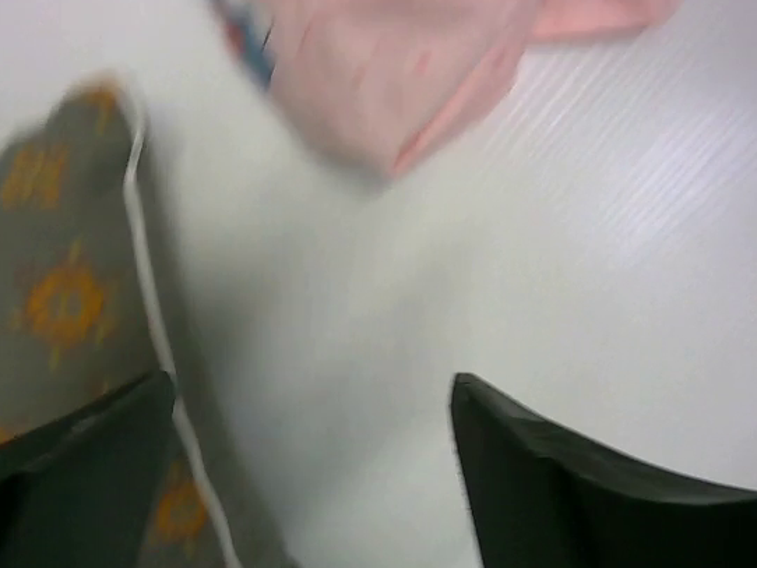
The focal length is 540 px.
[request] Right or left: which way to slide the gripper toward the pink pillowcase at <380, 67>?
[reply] Right.
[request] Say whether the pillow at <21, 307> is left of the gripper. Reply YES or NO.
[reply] YES.
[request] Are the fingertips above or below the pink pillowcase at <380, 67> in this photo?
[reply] Below.
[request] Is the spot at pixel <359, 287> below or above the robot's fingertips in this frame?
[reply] Above.
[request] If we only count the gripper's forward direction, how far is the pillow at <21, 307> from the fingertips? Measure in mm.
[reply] Roughly 39 mm.
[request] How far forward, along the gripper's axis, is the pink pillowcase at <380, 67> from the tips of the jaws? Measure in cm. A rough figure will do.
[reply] Roughly 12 cm.
